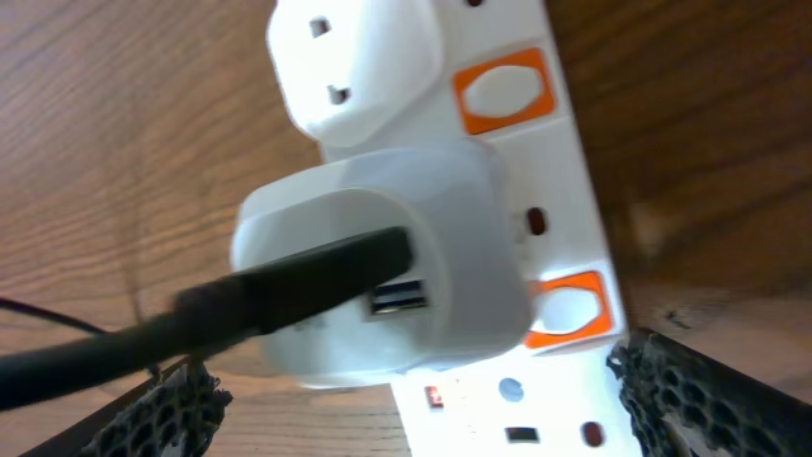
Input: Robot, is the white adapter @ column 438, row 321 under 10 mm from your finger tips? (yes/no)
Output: no
